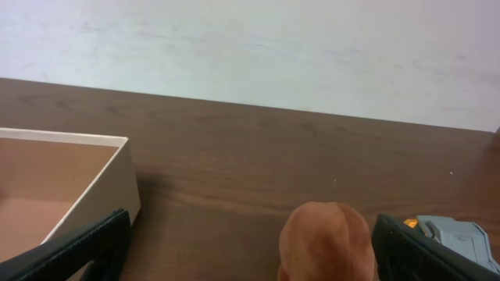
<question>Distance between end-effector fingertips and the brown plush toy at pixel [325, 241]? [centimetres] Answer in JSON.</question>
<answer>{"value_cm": 12.8}</answer>
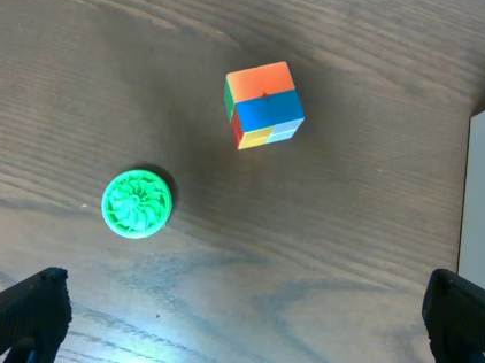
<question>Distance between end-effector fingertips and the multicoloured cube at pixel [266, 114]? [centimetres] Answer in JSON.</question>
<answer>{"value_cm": 19.7}</answer>
